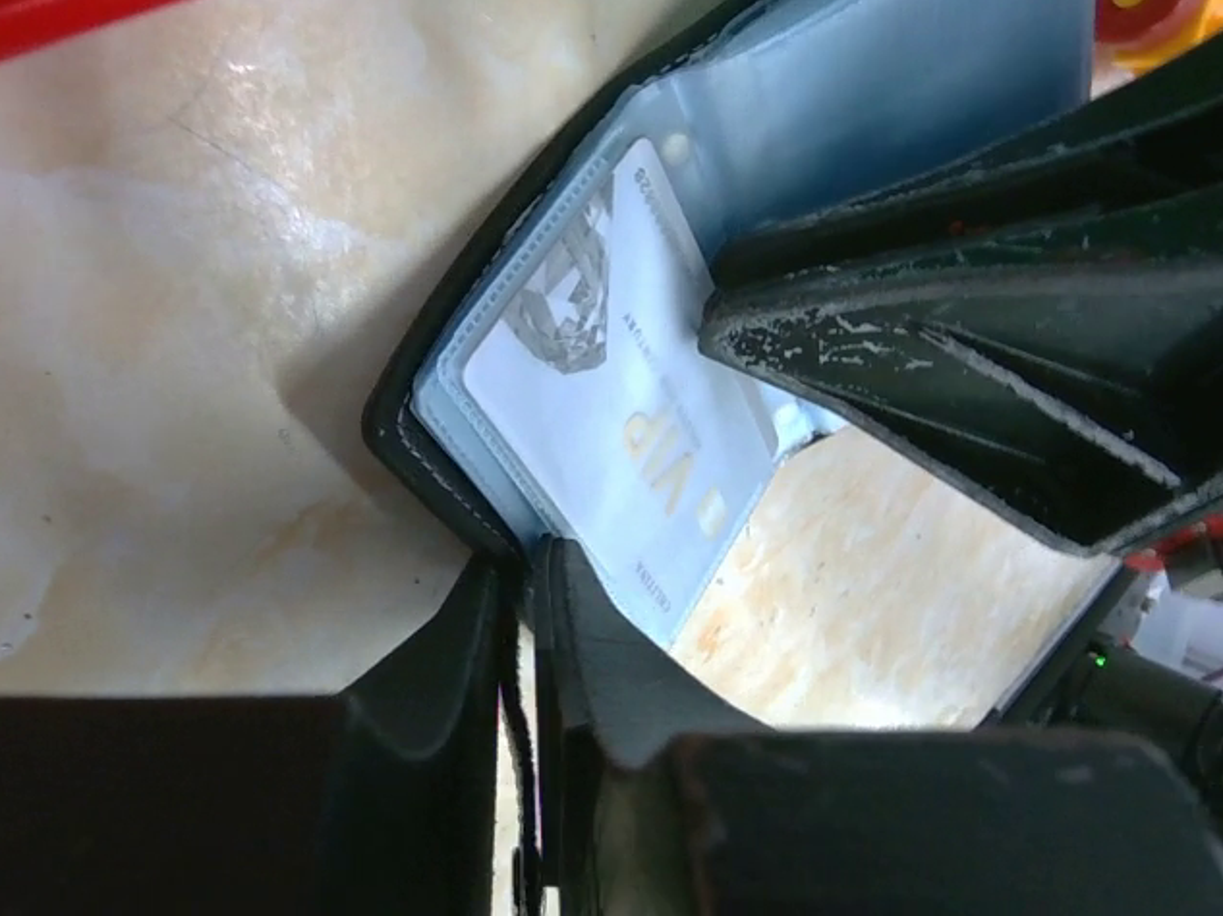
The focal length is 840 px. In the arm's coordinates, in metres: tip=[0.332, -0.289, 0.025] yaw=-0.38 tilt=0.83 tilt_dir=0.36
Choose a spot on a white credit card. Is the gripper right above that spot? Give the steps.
White credit card: pixel (632, 428)
Where the gripper would land: (498, 542)
Gap right in the picture ~ 0.022 m
Gap up in the picture ~ 0.022 m
Picture right, in the arm's axes = (cos(yaw), sin(yaw)) = (cos(-0.38), sin(-0.38)) = (0.929, -0.371)
Picture up, in the arm's axes = (-sin(yaw), cos(yaw)) = (0.371, 0.929)
Move = gap right * picture right + gap up * picture up = 0.022 * (0.929, -0.371) + 0.022 * (0.371, 0.929) = (0.029, 0.012) m
Target = tip + move = (0.332, -0.289) + (0.029, 0.012) = (0.361, -0.277) m
Length of the move = sqrt(0.029**2 + 0.012**2) = 0.031 m
Lined up (within 0.02 m)? 0.031 >= 0.02, so no
